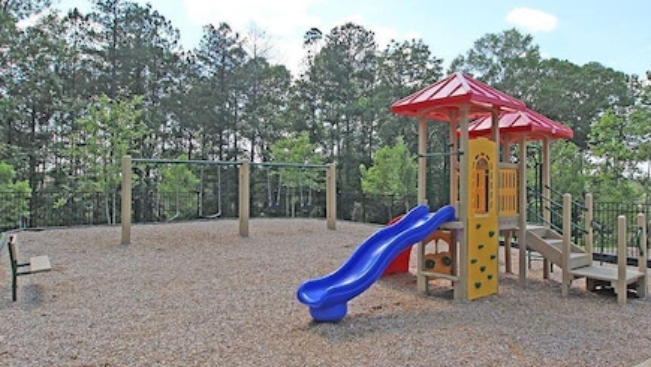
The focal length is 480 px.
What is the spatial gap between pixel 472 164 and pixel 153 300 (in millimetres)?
4524

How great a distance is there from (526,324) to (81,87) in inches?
1084

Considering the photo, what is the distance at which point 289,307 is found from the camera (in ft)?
19.4

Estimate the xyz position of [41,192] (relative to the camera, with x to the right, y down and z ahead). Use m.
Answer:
(-14.15, 0.49, 25.90)

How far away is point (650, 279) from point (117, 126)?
62.0ft

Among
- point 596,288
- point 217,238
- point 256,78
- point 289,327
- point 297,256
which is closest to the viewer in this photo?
point 289,327

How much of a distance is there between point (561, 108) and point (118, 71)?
25.6 meters

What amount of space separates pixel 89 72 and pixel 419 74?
18.4m

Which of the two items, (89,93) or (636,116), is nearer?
(636,116)

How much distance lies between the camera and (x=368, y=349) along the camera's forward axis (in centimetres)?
436

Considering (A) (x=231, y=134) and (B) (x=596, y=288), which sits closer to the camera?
(B) (x=596, y=288)

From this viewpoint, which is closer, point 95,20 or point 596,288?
point 596,288

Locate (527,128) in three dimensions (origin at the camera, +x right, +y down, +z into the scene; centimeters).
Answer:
(346, -95, 786)

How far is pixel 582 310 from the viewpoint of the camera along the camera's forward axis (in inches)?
224

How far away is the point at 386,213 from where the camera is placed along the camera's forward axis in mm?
23977

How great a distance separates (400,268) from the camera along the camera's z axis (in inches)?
316

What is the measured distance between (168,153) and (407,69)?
50.4 ft

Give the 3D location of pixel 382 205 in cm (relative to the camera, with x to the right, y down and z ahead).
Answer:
(297, 116, 2434)

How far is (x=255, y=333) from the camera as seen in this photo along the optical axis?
495 centimetres

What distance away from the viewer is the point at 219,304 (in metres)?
6.08

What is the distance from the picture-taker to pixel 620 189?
1753 cm

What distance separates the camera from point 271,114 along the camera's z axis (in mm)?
29611

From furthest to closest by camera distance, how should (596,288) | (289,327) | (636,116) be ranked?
1. (636,116)
2. (596,288)
3. (289,327)
